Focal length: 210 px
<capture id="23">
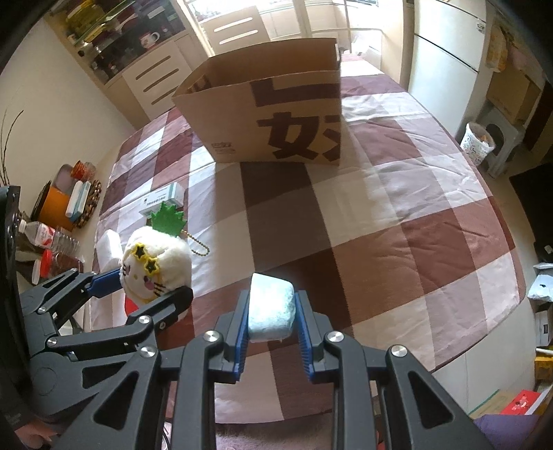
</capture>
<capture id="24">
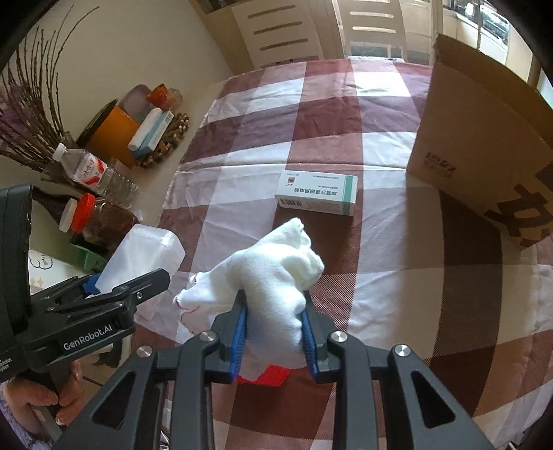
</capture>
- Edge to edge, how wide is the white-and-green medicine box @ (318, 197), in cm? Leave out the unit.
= 4.6
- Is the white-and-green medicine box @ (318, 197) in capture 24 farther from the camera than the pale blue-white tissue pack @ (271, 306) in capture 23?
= Yep
